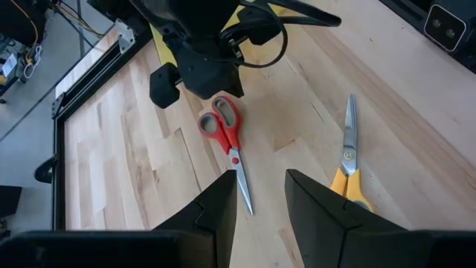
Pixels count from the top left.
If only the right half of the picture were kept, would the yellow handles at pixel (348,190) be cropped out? no
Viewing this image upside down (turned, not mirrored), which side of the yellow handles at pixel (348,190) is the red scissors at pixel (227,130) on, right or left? right
